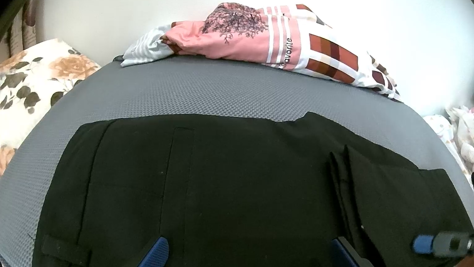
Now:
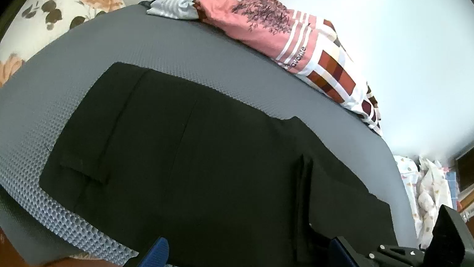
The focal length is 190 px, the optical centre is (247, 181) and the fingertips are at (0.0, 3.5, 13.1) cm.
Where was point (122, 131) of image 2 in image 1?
[94, 200]
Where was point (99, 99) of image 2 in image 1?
[67, 170]
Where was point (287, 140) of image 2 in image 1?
[306, 142]
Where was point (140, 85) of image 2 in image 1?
[104, 139]
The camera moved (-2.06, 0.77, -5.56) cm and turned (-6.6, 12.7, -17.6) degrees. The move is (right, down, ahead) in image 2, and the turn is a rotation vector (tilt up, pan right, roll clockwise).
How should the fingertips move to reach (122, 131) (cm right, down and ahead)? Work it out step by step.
Match in image 1: (94, 200)
Lens distortion: too large to triangulate
Estimated depth ≈ 13.1 cm
Right of the camera ≈ -10.5 cm
Down from the camera ≈ -4.2 cm
From the fingertips = (right, down, depth) - fingertips = (-10.5, -4.2, 13.1) - (0.0, 3.5, 13.1) = (-10.5, -7.7, 0.0) cm
If I closed now, would that point be between the fingertips? no
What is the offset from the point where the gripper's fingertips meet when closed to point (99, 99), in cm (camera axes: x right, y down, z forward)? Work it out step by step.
Match in image 1: (67, 170)
Lens distortion: too large to triangulate
Estimated depth ≈ 12.1 cm
Right of the camera ≈ -13.4 cm
Down from the camera ≈ -7.4 cm
From the fingertips = (right, down, depth) - fingertips = (-13.4, -7.4, 12.1) - (0.0, 3.5, 13.1) = (-13.4, -10.9, -1.0) cm
If I closed now, would that point be between the fingertips? no
